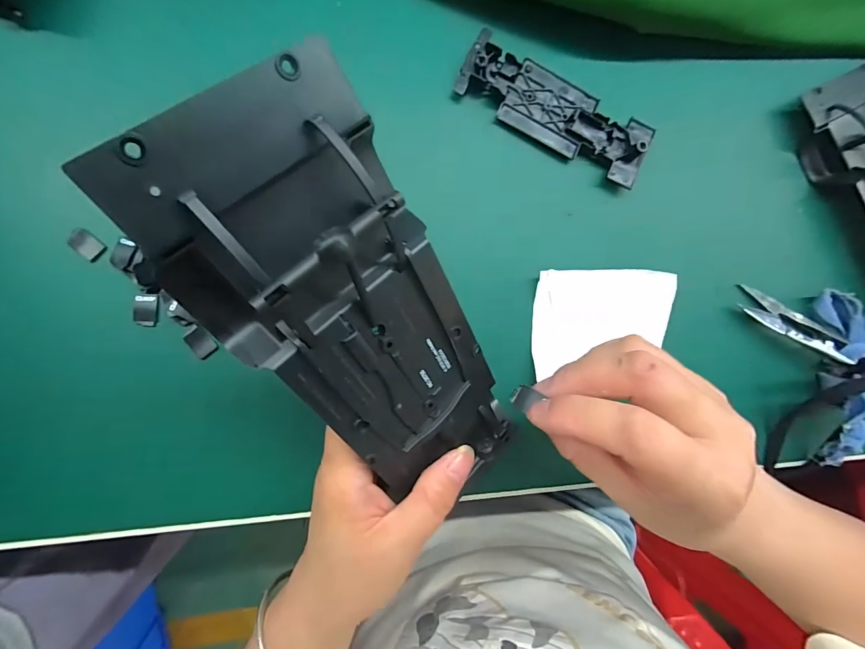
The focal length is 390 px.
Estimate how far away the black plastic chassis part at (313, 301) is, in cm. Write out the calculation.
Opposite edges: (196, 96), (398, 503)
True size ≈ 16.4 cm
Size in pixels = √((398 − 196)² + (503 − 96)²) = 454 px
Distance = focal length × true size ÷ size in pixels = 390 × 16.4 ÷ 454 = 14.1 cm
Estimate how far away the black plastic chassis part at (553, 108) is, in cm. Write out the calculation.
Opposite edges: (465, 58), (641, 164)
True size ≈ 12.2 cm
Size in pixels = √((641 − 465)² + (164 − 58)²) = 205 px
Distance = focal length × true size ÷ size in pixels = 390 × 12.2 ÷ 205 = 23.2 cm
